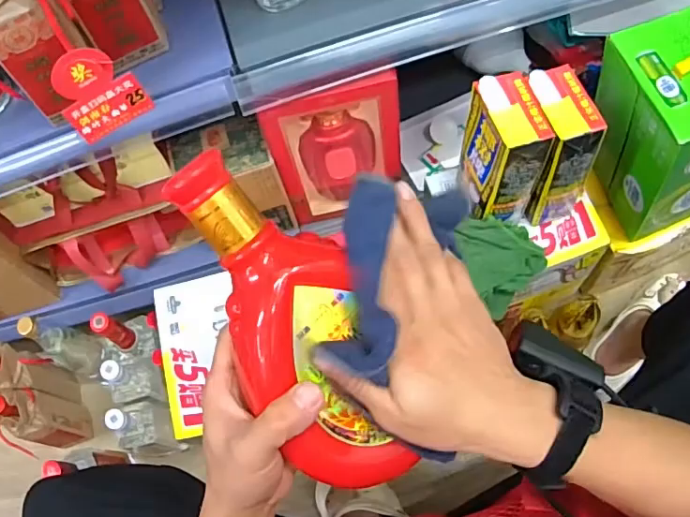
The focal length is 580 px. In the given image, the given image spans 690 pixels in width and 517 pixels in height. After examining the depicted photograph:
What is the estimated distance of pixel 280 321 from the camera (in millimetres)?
310

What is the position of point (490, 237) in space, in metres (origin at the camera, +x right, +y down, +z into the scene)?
(0.171, -0.021, 0.669)

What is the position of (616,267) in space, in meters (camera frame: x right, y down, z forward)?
(0.426, 0.028, 0.839)

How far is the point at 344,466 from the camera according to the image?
33.0cm

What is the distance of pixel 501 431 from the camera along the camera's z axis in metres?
0.312

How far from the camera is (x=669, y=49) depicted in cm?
60.1

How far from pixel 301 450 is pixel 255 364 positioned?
58 mm

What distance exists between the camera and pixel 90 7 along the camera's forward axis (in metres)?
0.498

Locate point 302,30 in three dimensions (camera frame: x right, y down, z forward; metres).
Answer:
(-0.042, -0.249, 0.600)

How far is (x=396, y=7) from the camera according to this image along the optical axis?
2.006 feet

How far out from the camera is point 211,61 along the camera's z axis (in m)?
0.584

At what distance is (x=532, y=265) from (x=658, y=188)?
0.626 feet

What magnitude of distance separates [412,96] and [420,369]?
683 millimetres

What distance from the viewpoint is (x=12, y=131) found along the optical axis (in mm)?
585

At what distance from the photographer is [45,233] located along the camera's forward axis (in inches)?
30.35
